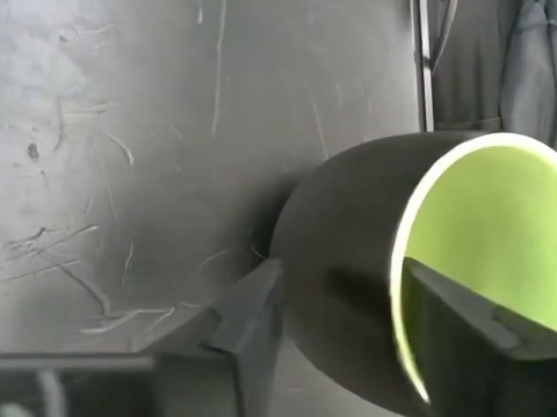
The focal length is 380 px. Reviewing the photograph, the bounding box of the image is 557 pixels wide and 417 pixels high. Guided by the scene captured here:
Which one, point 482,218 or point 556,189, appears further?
point 482,218

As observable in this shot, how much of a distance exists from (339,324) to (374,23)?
0.526 feet

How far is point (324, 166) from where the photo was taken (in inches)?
5.33

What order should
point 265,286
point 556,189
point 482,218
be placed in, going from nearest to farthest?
point 265,286 < point 556,189 < point 482,218

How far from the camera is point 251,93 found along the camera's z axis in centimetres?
17.0

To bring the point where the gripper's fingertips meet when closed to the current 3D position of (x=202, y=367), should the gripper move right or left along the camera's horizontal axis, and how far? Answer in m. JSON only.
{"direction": "left", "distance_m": 0.028}

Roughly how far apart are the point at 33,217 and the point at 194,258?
59 millimetres

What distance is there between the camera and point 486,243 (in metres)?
0.140

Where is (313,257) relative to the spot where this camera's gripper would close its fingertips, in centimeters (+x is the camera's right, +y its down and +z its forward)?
(-0.8, -0.6, 0.3)

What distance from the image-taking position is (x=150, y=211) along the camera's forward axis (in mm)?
155

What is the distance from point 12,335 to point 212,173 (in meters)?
0.093

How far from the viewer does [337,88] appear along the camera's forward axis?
0.184m

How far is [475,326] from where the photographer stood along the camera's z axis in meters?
0.063

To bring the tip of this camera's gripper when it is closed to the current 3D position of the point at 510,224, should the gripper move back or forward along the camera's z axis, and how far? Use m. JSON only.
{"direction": "forward", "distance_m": 0.023}

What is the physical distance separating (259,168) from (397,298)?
100 mm

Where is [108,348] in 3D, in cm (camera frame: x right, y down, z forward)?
(-6.5, 5.4, 14.9)

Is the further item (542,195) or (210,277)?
(210,277)

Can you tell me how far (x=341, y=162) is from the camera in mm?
125

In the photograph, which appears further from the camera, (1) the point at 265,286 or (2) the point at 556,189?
(2) the point at 556,189

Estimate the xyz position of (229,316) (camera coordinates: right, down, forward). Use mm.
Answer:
(-9, 20, 70)

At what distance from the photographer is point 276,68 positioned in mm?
174

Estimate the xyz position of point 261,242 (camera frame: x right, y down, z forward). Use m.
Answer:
(-0.007, 0.015, 0.170)

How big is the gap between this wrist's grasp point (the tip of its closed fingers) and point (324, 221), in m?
0.017

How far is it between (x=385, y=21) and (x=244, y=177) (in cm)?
11.4

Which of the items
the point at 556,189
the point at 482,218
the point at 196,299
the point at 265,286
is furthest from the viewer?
the point at 196,299

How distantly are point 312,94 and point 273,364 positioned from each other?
130 mm

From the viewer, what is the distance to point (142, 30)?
0.510 feet
